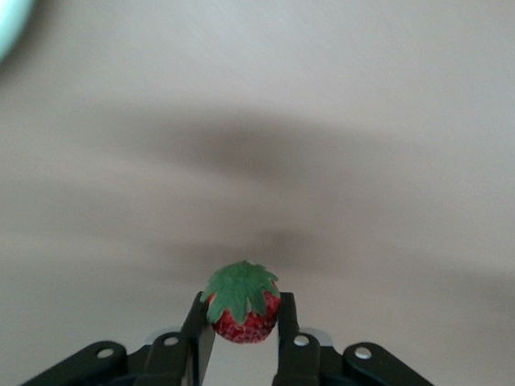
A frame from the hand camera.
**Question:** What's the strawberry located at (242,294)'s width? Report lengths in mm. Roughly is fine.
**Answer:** 33 millimetres

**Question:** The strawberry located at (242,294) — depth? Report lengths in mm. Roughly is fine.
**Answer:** 142 millimetres

